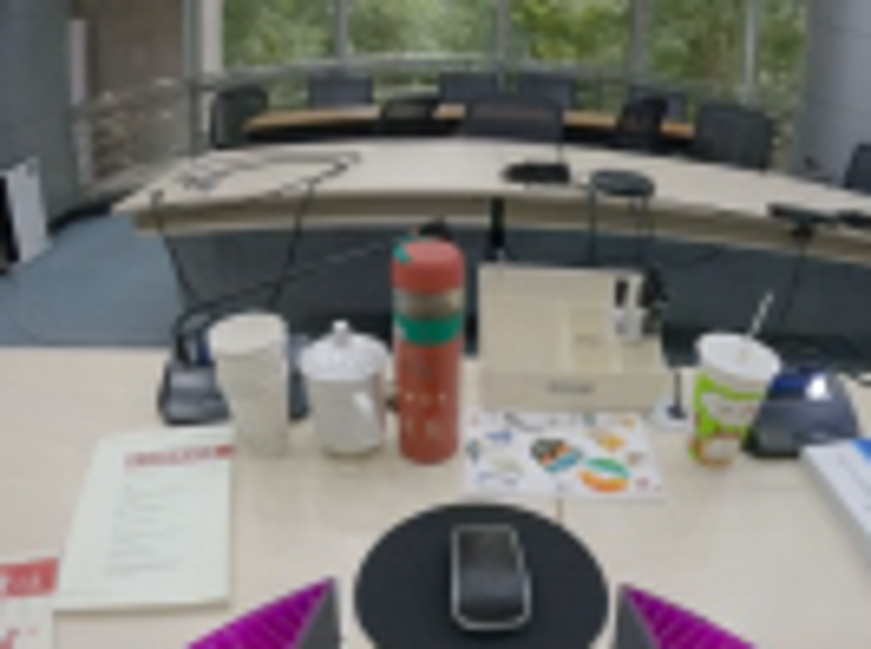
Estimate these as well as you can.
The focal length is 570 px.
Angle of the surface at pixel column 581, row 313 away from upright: 57°
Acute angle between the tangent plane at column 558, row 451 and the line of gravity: 89°
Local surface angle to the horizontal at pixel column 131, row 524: 1°
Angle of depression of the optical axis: 27°
